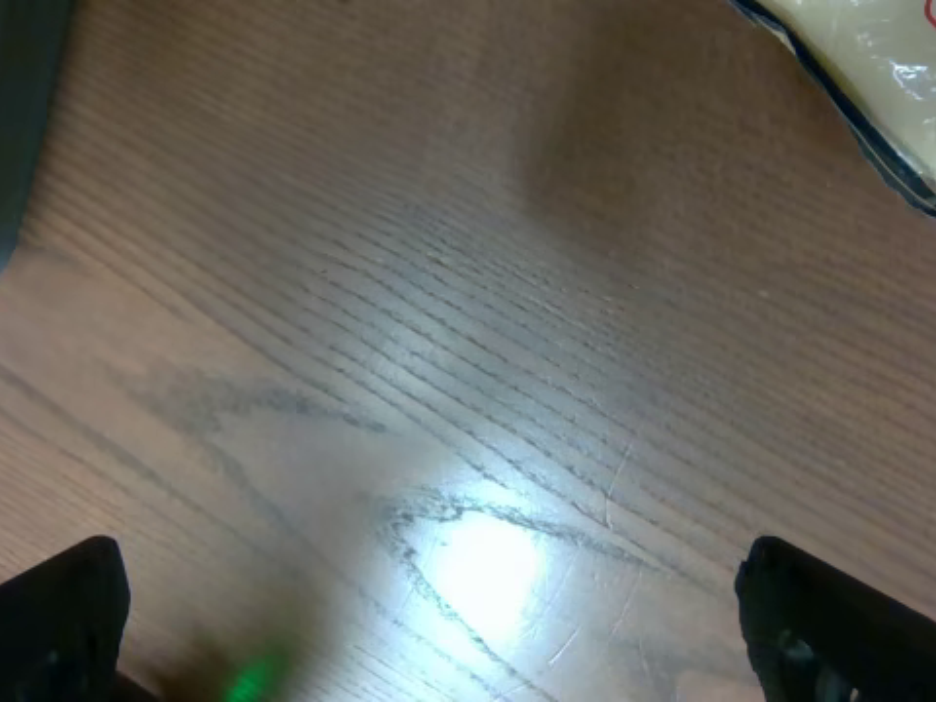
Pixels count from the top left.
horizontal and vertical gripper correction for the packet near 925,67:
4.2 inches to the right, 2.7 inches up.
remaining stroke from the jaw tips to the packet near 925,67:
2.9 inches.
